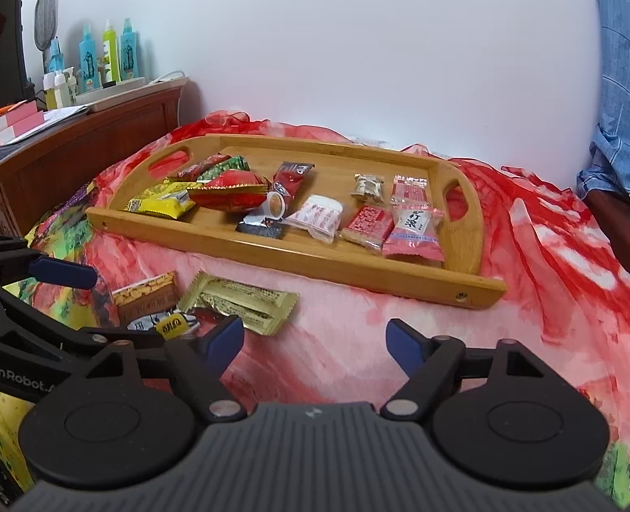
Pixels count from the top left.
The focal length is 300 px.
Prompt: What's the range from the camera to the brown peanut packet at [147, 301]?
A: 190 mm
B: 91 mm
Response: A

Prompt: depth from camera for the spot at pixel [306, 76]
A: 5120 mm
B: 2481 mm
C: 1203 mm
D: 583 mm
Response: D

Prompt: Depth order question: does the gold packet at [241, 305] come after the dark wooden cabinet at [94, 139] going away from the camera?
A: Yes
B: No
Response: B

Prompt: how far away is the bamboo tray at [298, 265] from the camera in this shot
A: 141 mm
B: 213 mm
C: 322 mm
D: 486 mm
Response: B

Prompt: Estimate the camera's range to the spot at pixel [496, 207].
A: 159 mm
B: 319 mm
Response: B

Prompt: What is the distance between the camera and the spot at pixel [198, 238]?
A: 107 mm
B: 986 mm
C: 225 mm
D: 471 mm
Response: C

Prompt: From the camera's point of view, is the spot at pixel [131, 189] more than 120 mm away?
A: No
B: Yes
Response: B

